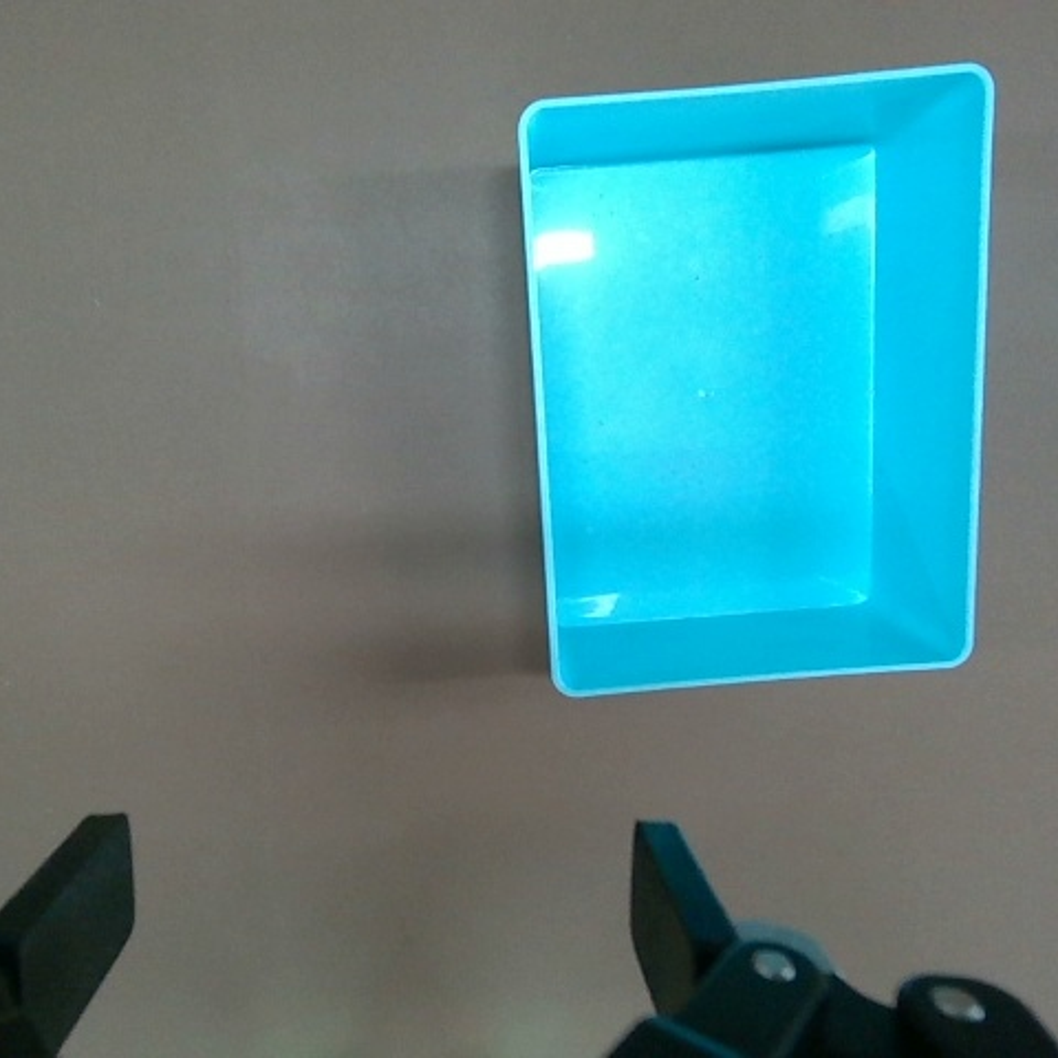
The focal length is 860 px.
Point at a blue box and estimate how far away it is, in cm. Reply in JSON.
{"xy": [757, 254], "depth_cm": 53.4}
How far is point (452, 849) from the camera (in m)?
0.608
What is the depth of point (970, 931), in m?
0.616
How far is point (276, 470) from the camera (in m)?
0.560
